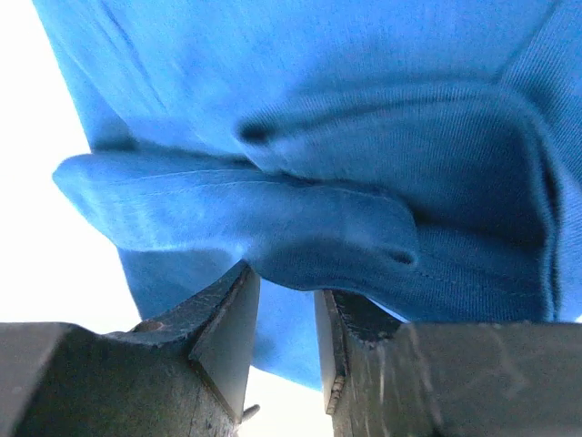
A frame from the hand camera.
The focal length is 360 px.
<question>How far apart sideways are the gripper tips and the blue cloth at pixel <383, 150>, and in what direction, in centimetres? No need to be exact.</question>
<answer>right: 3 centimetres</answer>
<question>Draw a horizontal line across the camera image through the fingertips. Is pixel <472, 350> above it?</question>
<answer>no</answer>
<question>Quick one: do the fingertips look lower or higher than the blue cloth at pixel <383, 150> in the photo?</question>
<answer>lower</answer>
